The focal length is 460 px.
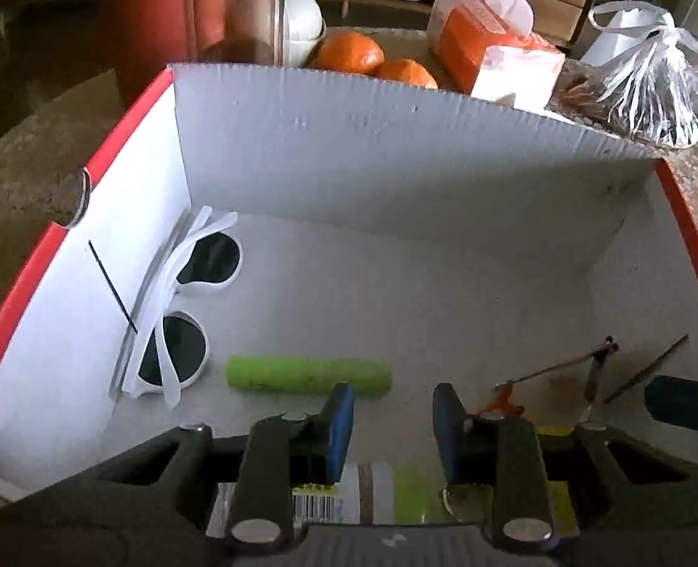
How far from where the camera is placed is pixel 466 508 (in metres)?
0.20

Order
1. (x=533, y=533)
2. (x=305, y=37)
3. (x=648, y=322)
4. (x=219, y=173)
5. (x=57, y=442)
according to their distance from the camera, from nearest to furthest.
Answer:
(x=533, y=533), (x=57, y=442), (x=648, y=322), (x=219, y=173), (x=305, y=37)

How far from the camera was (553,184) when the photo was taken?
0.24m

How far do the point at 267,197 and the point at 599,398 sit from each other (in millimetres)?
229

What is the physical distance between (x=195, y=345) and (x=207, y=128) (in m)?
0.12

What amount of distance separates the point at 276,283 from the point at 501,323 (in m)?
0.13

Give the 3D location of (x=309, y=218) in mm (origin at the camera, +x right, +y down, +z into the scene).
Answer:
(-25, -40, 285)

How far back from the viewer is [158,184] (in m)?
0.23

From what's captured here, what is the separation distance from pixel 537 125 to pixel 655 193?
0.257 feet

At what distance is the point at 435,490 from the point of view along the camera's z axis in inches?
7.87

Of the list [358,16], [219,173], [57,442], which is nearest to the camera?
[57,442]

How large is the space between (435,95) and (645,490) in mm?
199

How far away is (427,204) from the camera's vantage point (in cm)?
26.4

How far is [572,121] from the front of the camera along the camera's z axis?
0.41 meters

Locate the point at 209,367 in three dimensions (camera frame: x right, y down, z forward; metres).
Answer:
(-0.072, 0.043, 0.230)

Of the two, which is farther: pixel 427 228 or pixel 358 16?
pixel 358 16

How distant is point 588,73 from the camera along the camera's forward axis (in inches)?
16.73

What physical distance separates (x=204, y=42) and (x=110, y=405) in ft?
0.73

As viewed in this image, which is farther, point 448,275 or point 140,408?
point 448,275

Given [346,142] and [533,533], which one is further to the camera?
[346,142]

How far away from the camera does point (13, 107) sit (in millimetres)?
1151

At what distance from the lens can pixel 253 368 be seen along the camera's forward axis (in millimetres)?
221

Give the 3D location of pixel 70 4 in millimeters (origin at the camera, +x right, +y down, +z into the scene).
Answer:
(-1220, -1171, 1439)
